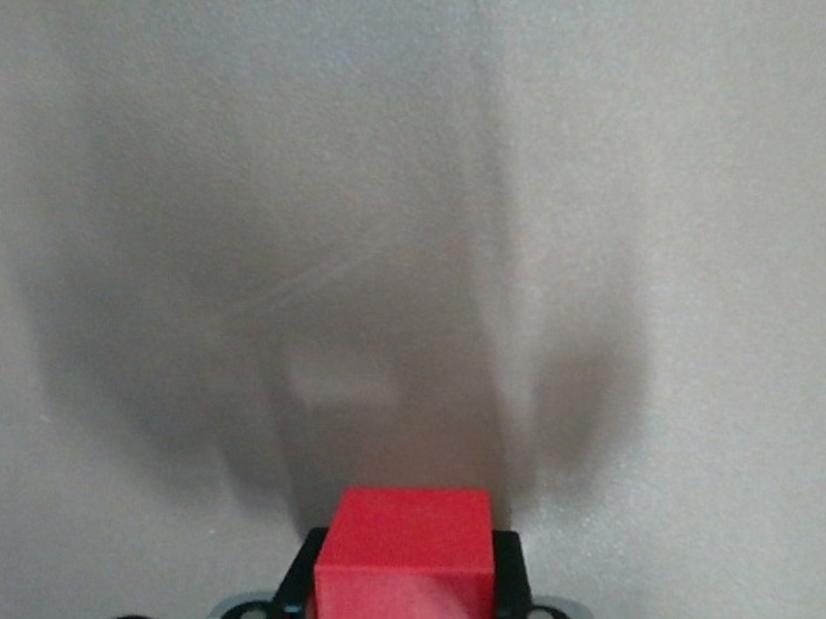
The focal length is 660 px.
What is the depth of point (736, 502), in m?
0.16
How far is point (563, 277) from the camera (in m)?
0.15
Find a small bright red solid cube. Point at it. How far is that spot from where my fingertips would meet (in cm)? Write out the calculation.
Where the fingertips would meet: at (413, 596), depth ≈ 16.4 cm
Small bright red solid cube: at (406, 562), depth ≈ 13.2 cm
Forward = object depth - fingertip depth = 13.2 - 16.4 = -3.2 cm
Right of the fingertips ≈ 0.1 cm
Down from the fingertips ≈ -1.9 cm
Total distance = √(forward² + right² + down²) = √((-3.2)² + 0.1² + (-1.9)²) = 3.7 cm
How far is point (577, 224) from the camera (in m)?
0.15
